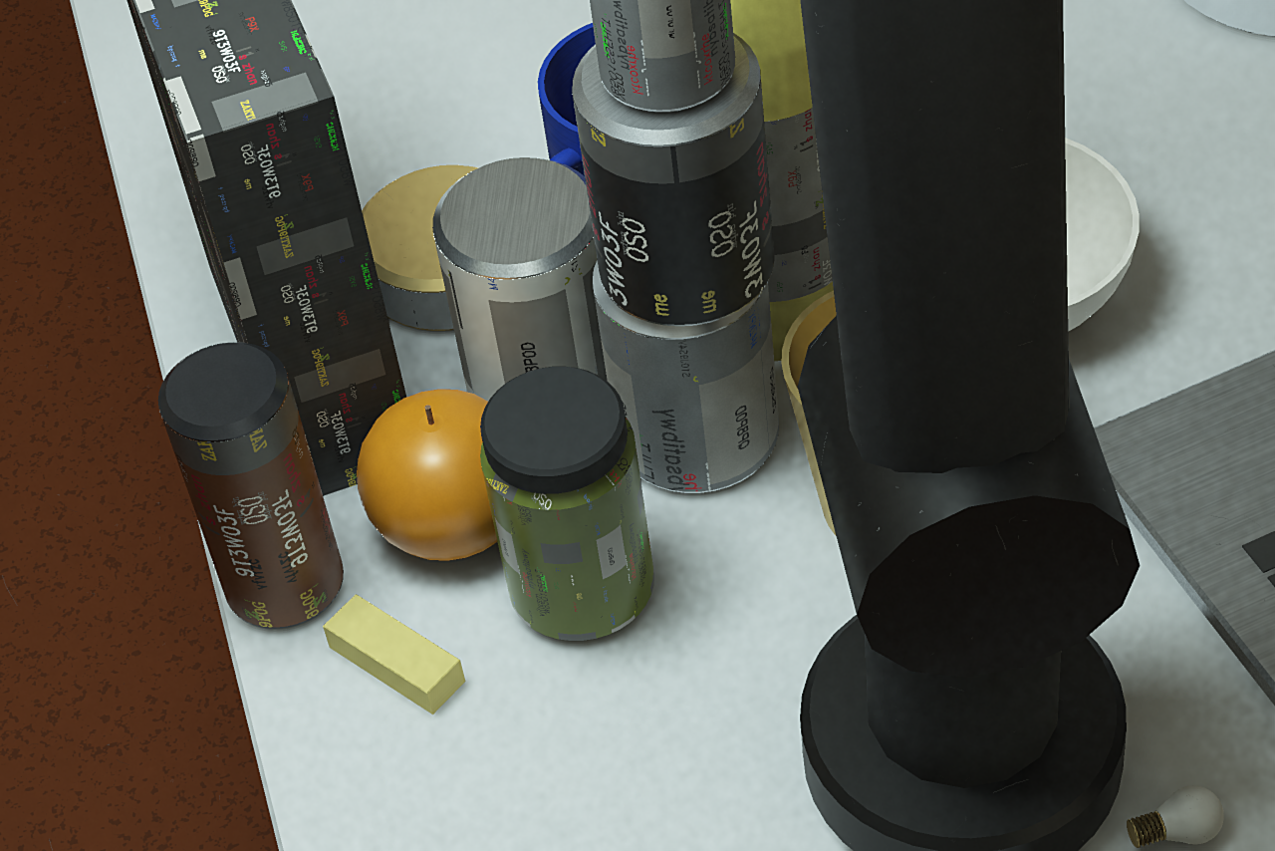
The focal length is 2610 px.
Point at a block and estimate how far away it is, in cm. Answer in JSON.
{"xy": [394, 654], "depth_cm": 109.9}
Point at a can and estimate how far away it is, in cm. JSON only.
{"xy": [252, 482], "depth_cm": 105.7}
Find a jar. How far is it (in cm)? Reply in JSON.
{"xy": [567, 502], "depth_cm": 104.1}
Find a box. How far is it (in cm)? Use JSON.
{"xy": [277, 208], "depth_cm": 105.0}
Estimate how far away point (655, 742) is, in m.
1.08
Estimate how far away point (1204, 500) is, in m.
1.12
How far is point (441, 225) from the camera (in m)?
1.13
